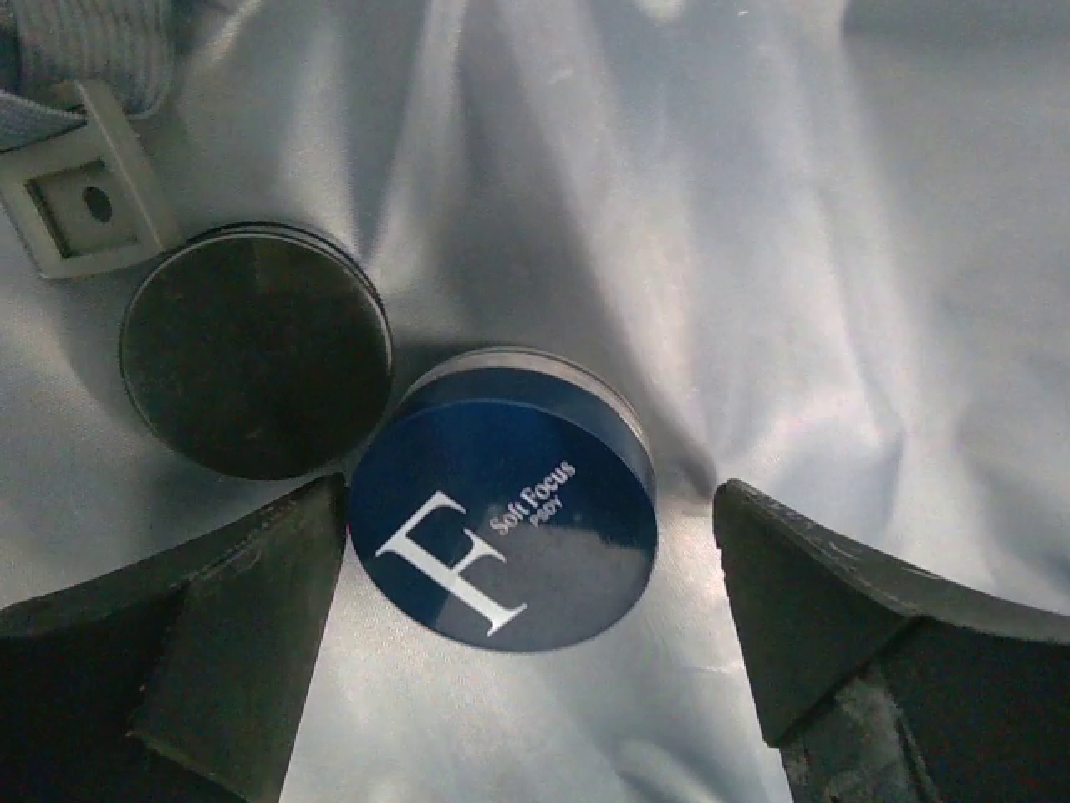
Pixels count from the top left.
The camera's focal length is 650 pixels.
What does the dark grey round tin at x=254, y=352 measure across?
1.7 in.

Calculate the distance from the grey strap buckle at x=79, y=206 to the dark-blue round tin at x=502, y=522.
3.7 in.

How far away does the dark grey round tin at x=254, y=352 sit from the point where this was shot?
4.4 in.

